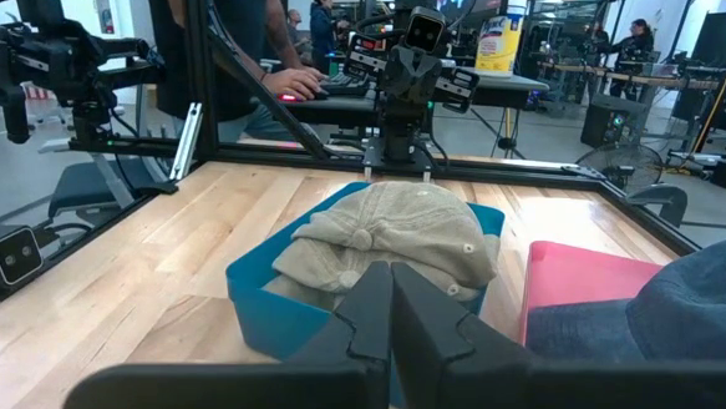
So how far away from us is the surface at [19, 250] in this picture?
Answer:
Approximately 36.5 cm.
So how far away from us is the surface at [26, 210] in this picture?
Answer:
Approximately 241.2 cm.
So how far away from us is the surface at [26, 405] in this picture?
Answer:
Approximately 26.0 cm.
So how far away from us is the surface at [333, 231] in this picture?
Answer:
Approximately 31.8 cm.
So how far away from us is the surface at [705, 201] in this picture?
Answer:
Approximately 342.4 cm.
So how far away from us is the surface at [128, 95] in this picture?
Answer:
Approximately 92.7 cm.
